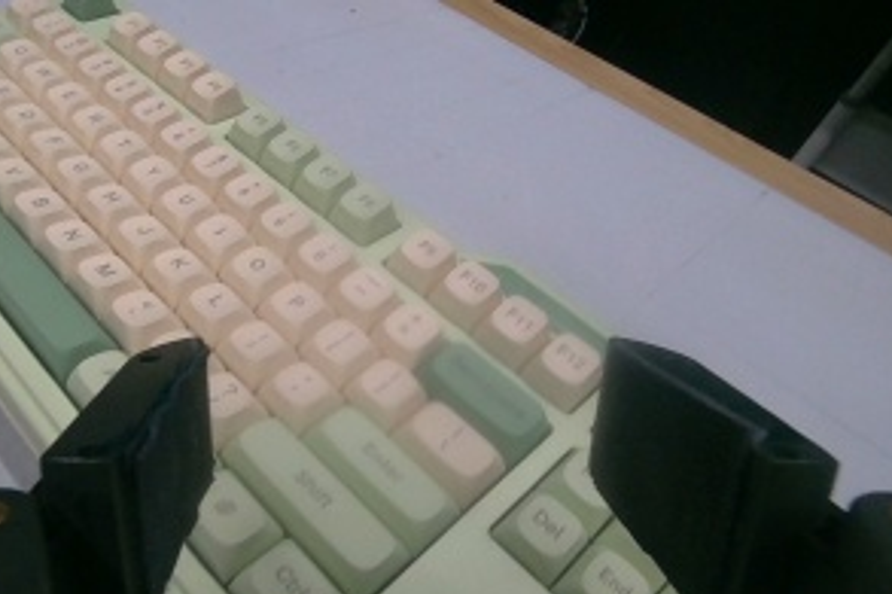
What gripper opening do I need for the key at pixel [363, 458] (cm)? ~1.5 cm
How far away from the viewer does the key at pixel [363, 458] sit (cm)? ~16.5 cm
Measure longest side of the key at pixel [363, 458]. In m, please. ~0.040 m
